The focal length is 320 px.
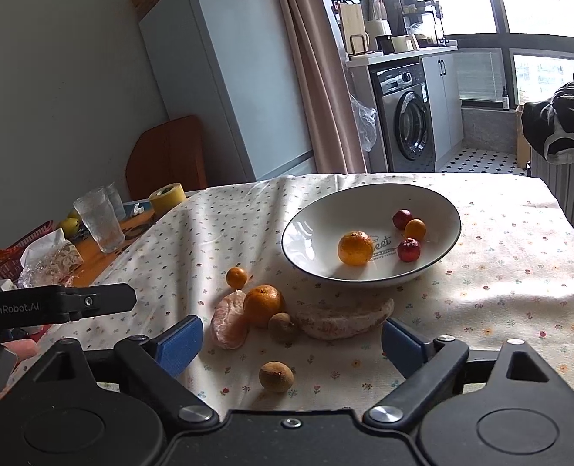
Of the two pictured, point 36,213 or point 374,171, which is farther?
point 374,171

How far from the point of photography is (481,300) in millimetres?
253

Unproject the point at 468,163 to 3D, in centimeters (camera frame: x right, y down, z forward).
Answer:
(137.5, -53.4, 215.1)

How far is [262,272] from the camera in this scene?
385mm

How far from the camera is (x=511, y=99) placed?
1.99 m

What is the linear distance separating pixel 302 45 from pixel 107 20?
0.91 metres

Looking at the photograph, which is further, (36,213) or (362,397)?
(36,213)

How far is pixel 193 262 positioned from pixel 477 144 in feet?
8.91

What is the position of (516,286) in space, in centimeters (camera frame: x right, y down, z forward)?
(21.9, 5.0, 25.1)

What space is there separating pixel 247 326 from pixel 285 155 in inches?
40.49

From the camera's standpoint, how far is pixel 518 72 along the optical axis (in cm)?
185.8

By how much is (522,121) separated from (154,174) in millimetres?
1455

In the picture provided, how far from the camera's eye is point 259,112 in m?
1.14

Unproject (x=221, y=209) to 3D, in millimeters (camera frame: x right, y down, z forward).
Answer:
(-125, -45, 615)

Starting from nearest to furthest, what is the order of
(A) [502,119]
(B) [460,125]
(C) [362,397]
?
(C) [362,397]
(A) [502,119]
(B) [460,125]

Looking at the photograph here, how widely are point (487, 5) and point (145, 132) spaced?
103.64 inches

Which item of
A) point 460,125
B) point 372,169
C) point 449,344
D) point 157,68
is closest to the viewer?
point 449,344

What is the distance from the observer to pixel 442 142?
2.15 meters

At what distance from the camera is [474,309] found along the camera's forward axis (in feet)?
0.81

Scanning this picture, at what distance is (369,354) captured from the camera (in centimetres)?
24.9

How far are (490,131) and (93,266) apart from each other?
2.79 meters

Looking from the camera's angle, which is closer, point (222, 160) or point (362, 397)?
point (362, 397)

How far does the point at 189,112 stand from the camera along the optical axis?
4.107ft
